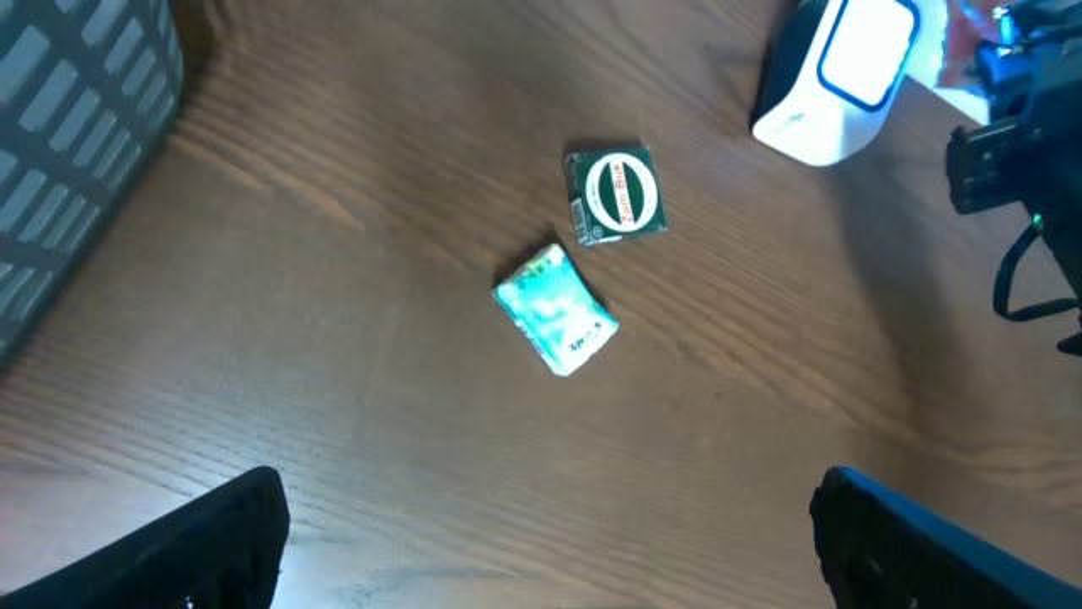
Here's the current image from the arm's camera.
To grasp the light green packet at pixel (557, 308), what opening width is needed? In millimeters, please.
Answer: Best guess: 53 mm.
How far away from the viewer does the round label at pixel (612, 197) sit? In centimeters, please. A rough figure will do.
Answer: 39 cm or so.
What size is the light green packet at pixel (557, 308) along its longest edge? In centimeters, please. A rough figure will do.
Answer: Roughly 8 cm.
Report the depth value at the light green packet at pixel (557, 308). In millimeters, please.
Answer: Looks like 361 mm.
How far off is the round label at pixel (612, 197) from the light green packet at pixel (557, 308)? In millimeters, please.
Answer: Best guess: 93 mm.
